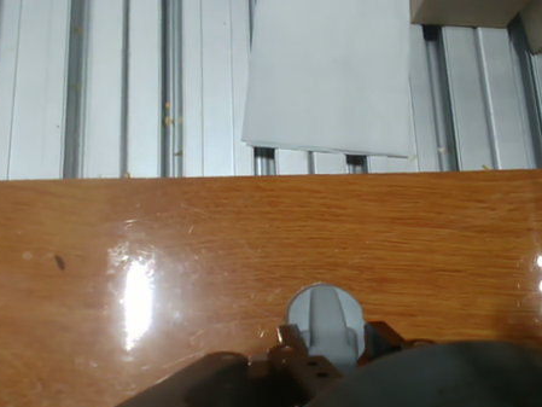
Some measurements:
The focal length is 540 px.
Checking: how far is the spot at pixel [369, 294] from my camera right now?
0.251 m.
Say the depth of the spot at pixel [16, 88].
0.260 m.
The spot at pixel [327, 178] is how far from the camera?
0.263 m.
How far off is the spot at pixel [51, 259] from the spot at pixel [369, 294]?
0.145 m.
Camera distance of the spot at pixel [478, 254]?
0.262 m.
Quick sanity check: the spot at pixel [429, 318] more than 0.1 m out from the camera? Write 1 for yes and 0 for no.
1
Can you tell how far the spot at pixel [51, 259] is from the camera?
0.239 m.
Work out how far the spot at pixel [496, 225] is from the camera's viewpoint.
0.266 m.
